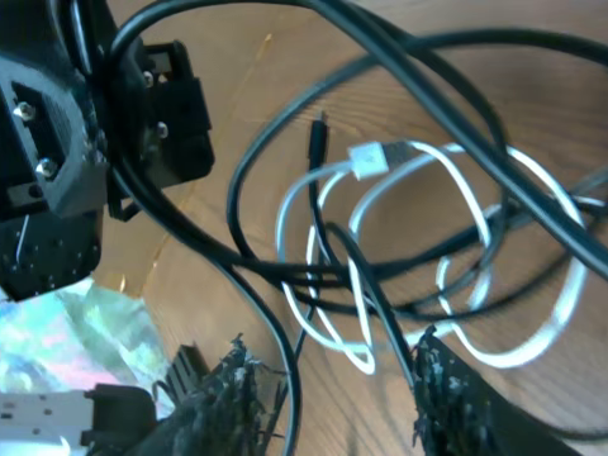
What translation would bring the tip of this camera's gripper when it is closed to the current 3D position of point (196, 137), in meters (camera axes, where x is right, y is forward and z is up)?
(-0.056, 0.109, 0.079)

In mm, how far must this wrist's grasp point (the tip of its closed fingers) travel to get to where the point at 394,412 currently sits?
278

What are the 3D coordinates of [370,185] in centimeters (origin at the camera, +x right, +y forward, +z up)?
(7.6, 46.6, 4.8)

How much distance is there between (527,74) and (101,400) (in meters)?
0.50

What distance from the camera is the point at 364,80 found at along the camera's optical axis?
56.1 centimetres

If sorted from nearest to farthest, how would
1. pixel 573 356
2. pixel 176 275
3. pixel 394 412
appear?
pixel 573 356 → pixel 394 412 → pixel 176 275

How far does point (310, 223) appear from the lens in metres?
0.53

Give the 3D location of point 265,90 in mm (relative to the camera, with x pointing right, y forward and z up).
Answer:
(-77, 833, 278)

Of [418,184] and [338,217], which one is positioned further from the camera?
[338,217]

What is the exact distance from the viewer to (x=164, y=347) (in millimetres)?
748

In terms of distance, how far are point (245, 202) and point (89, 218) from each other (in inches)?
18.07

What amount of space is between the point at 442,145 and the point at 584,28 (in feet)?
0.48

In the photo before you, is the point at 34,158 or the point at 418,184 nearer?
the point at 34,158

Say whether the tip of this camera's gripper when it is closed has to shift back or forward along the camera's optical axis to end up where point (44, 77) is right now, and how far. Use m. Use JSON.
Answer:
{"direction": "forward", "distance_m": 0.043}

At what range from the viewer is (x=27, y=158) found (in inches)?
7.20

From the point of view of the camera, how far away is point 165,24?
0.83 meters

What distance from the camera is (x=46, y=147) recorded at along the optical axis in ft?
0.54

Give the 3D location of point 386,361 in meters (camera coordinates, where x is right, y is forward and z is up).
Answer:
(0.074, 0.360, -0.118)

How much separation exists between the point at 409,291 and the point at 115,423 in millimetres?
309

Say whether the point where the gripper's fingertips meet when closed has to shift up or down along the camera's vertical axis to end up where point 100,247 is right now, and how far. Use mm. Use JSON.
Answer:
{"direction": "up", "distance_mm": 22}

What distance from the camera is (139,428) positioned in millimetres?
416

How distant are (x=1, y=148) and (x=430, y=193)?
329 millimetres

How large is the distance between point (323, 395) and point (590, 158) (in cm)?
30.9

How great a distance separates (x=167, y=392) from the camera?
60.2 cm

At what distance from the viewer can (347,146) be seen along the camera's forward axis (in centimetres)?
53.1

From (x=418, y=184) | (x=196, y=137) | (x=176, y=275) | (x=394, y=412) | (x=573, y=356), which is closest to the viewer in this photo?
(x=196, y=137)

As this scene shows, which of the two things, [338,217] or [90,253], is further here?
[338,217]
